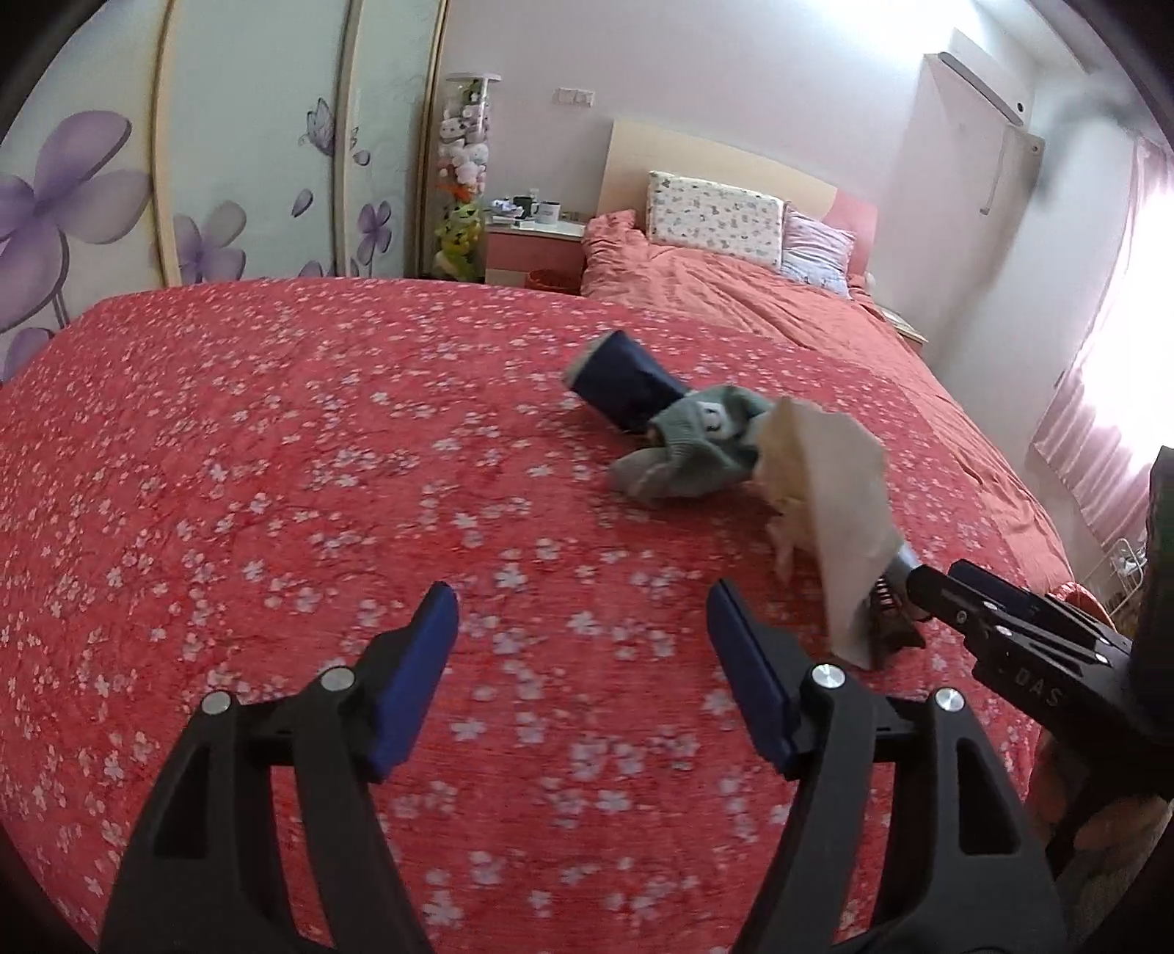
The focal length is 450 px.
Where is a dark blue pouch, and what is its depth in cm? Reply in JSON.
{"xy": [624, 382], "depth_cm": 24.8}
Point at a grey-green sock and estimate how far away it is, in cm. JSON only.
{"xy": [698, 448], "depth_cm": 21.2}
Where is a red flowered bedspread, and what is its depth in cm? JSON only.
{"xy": [294, 478], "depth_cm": 20.0}
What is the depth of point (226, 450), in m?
0.203
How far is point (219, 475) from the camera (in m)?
0.189
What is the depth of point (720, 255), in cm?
174.0
